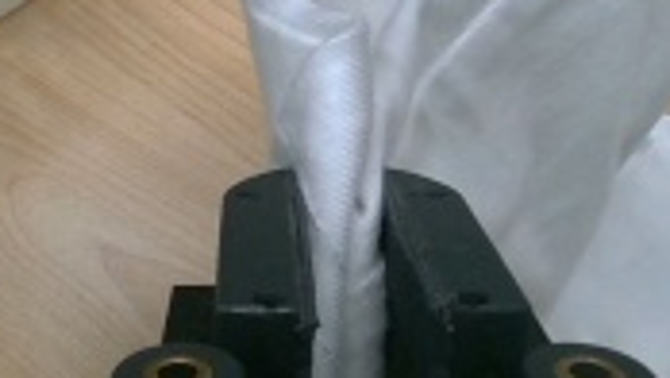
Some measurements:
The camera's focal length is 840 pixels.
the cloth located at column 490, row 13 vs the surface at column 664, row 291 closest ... The cloth located at column 490, row 13
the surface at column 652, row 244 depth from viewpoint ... 25 centimeters
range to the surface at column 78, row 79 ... 29 centimeters
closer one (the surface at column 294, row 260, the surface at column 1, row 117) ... The surface at column 294, row 260
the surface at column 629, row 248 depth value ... 25 centimeters
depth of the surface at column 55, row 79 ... 29 centimeters
